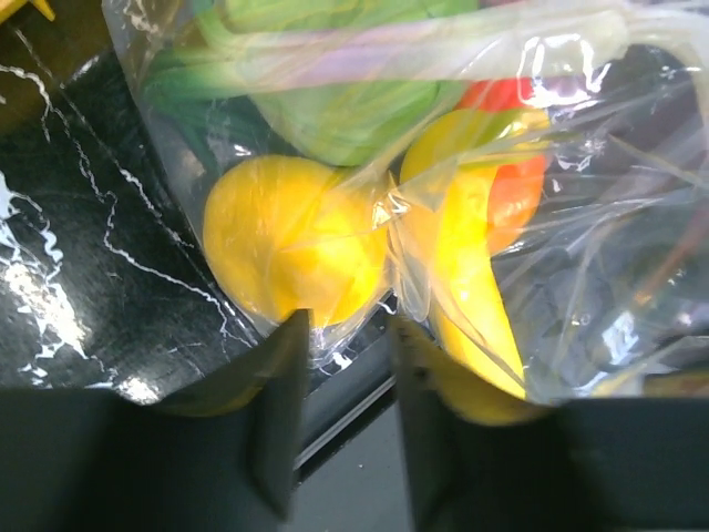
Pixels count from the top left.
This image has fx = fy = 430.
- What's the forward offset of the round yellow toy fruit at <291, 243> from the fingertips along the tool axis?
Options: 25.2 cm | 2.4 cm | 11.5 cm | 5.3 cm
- 2.4 cm
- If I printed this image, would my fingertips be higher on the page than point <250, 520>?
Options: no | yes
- yes
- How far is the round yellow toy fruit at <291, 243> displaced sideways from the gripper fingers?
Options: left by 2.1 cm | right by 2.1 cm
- left by 2.1 cm
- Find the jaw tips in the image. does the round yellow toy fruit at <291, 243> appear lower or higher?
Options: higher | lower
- higher
